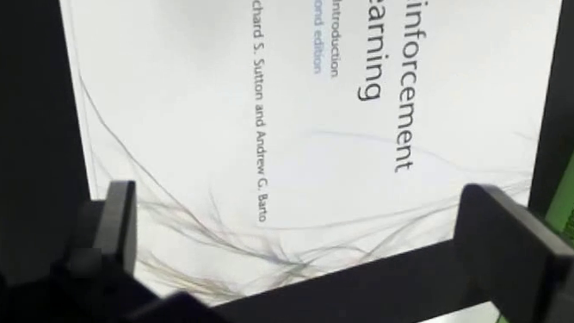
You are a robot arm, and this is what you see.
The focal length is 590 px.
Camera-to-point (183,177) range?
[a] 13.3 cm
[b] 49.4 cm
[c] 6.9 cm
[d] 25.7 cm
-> d
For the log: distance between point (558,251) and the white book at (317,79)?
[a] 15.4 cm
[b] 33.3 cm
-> a
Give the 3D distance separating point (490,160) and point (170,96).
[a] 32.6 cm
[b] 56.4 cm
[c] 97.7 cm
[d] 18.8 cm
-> d
